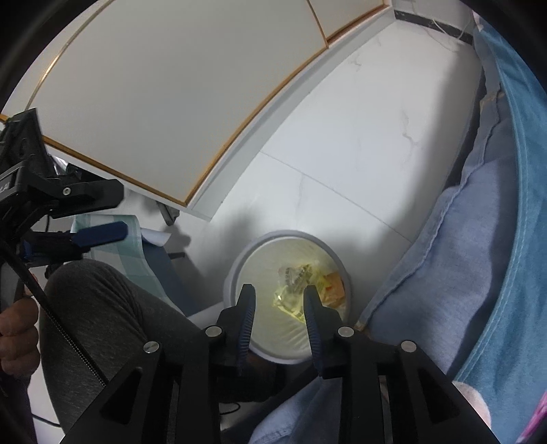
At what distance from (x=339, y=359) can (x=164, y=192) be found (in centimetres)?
58.4

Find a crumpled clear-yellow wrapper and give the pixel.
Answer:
[293, 287]

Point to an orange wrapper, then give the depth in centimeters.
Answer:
[334,284], 44.1 centimeters

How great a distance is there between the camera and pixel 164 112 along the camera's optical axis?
1.226 ft

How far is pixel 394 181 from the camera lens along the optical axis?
488 mm

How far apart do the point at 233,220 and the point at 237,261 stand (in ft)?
1.170

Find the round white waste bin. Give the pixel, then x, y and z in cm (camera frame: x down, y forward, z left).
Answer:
[239, 269], at (5.5, 33.9, 6.6)

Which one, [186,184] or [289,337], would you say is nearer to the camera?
[289,337]

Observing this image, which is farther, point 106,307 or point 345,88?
point 345,88

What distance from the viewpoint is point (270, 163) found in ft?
2.161

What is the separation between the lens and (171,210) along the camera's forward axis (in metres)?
0.803

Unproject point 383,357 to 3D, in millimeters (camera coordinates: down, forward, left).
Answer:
(48, 66, -41)

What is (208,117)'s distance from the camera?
1.532 feet

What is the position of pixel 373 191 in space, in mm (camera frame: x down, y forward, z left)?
(-121, 509, -246)

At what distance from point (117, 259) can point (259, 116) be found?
1.858 feet

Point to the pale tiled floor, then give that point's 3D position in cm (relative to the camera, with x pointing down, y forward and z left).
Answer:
[359,143], at (-27.6, 54.9, -23.5)

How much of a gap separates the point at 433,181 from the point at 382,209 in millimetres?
176

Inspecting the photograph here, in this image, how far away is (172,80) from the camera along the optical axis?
13.05 inches

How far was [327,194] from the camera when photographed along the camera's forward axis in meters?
0.560

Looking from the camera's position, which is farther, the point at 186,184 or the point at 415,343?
the point at 186,184

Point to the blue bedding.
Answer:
(479,274)

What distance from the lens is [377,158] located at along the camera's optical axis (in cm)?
51.9
